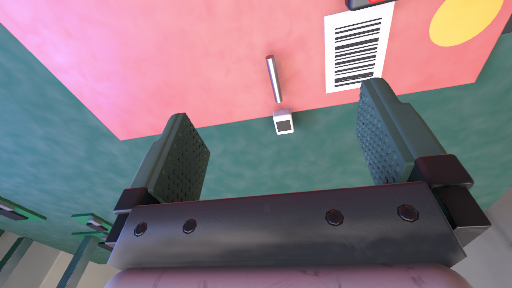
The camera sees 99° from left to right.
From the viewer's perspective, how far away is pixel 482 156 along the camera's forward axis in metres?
0.517

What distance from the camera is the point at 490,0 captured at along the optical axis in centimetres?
28.5

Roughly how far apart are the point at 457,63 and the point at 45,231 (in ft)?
5.201

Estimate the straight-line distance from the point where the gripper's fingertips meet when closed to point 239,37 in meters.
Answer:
0.255

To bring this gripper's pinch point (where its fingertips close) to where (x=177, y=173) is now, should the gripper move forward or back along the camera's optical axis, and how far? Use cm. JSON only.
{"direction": "back", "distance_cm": 1.9}

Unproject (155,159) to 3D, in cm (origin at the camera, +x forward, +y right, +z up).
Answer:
(10.3, -4.7, -0.7)

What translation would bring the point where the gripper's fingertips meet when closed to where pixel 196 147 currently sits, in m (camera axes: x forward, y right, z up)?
(0.004, -0.046, -0.015)

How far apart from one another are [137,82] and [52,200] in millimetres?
721

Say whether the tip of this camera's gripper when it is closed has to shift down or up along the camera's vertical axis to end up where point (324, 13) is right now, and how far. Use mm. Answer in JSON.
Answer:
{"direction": "up", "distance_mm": 169}

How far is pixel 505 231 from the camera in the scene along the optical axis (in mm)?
2020

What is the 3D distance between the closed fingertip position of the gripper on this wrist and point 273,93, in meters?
0.270

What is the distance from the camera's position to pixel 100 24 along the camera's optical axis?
32.9 cm

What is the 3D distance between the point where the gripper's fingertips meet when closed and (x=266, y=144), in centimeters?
38.9

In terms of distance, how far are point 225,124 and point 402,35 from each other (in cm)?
34.2

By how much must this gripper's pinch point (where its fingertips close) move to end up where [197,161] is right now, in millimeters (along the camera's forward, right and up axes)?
(3, -45, -23)

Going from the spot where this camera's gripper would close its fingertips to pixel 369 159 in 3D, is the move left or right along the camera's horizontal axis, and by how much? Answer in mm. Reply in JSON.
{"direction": "right", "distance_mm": 47}

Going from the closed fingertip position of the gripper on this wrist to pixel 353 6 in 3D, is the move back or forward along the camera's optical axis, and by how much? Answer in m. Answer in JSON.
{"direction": "forward", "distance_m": 0.141}

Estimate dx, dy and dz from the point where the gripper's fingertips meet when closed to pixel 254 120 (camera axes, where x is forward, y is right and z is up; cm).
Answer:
(33.4, -1.3, 3.7)

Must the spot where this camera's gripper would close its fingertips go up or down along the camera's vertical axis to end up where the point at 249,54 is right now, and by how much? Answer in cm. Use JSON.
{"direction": "up", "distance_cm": 13.1}

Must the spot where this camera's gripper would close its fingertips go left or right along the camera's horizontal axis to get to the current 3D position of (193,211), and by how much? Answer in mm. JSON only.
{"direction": "left", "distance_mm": 30}
